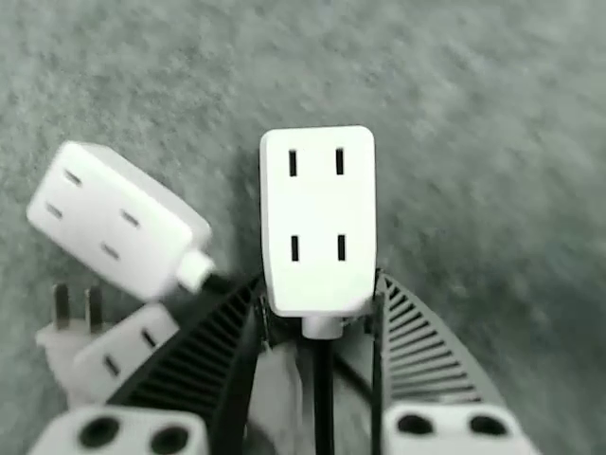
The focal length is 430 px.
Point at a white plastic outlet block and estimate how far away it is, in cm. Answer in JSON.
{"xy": [318, 198], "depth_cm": 10.9}
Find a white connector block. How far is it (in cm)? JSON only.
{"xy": [98, 206], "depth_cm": 12.2}
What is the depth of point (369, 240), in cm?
10.9
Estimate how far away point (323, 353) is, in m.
0.121
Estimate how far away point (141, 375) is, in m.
0.086
